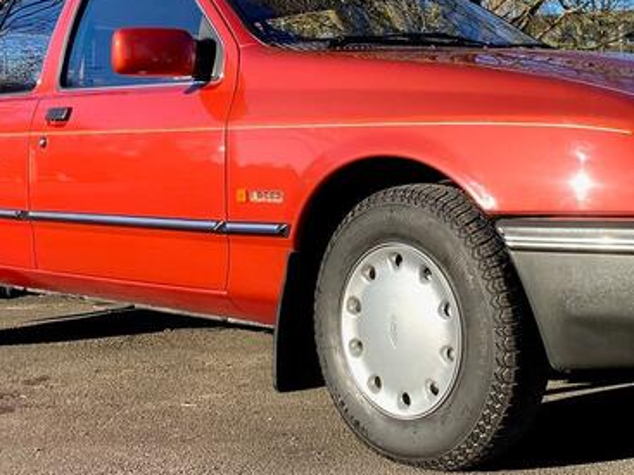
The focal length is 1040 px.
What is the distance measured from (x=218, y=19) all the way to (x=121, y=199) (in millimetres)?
757

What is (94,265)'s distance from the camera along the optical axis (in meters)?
4.12

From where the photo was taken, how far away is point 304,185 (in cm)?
320

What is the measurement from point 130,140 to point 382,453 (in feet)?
4.97

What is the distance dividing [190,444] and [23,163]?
1.60 metres

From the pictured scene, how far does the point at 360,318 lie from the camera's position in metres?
3.08

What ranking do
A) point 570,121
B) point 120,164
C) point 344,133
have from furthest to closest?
point 120,164 → point 344,133 → point 570,121

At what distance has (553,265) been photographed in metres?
2.60

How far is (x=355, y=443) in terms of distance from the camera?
11.1 ft

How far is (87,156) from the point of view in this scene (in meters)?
4.03

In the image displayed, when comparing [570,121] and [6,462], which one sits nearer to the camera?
[570,121]

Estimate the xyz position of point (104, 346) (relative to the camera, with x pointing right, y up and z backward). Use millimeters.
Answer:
(-1035, -529, -5292)

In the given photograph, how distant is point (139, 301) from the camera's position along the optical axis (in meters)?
4.04

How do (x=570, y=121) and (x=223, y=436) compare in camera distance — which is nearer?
(x=570, y=121)

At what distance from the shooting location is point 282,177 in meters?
3.27

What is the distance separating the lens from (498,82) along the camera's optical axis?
2.78 m

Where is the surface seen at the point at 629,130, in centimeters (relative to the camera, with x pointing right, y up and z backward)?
(77, 26, -250)

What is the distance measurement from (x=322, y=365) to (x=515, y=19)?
27.1 ft

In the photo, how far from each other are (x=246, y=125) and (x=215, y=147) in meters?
0.17

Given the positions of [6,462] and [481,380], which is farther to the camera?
[6,462]

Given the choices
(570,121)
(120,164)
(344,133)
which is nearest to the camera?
(570,121)

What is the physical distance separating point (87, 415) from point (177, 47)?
1.38 m

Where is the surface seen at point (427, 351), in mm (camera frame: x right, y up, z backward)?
(309, -316, -2912)
